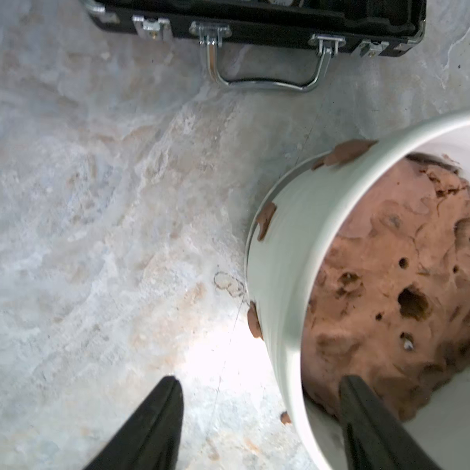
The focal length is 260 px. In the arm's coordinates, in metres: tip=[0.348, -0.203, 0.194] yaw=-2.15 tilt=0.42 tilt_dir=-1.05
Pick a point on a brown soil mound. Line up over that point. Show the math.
Brown soil mound: at (410, 277)
Going straight down, the gripper lands at: (227, 271)
Error right in the image ≈ 0.118 m
Error up in the image ≈ 0.016 m, after correcting for the viewing angle (in raw pixels, the point is below the landing spot)
Image right, in the arm's axes = (cos(yaw), sin(yaw)) = (cos(-2.15), sin(-2.15)) = (-0.547, -0.837)
Image up, in the arm's axes = (-sin(yaw), cos(yaw)) = (0.837, -0.547)
Move = error right * image right + error up * image up = 0.118 * (-0.547, -0.837) + 0.016 * (0.837, -0.547) = (-0.051, -0.108) m
New position = tip + move = (0.348, -0.203) + (-0.051, -0.108) = (0.297, -0.311) m
Length of the move = sqrt((-0.051)^2 + (-0.108)^2) = 0.119 m
Lined up to begin with (within 0.02 m)? 0.119 >= 0.02, so no
